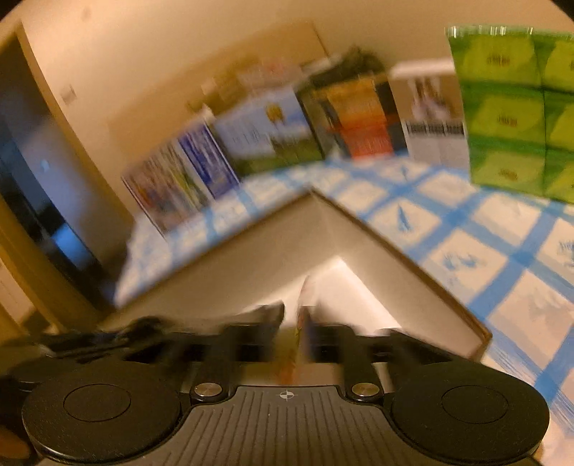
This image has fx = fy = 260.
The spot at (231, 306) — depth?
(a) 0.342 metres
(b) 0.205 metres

a

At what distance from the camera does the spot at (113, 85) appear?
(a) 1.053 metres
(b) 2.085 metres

a

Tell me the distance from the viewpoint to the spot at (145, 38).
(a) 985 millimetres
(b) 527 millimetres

a

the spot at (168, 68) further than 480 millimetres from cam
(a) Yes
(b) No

a

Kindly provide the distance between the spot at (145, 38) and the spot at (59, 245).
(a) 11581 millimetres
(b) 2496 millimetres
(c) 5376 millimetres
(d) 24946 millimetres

b

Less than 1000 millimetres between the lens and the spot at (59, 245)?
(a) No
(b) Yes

a

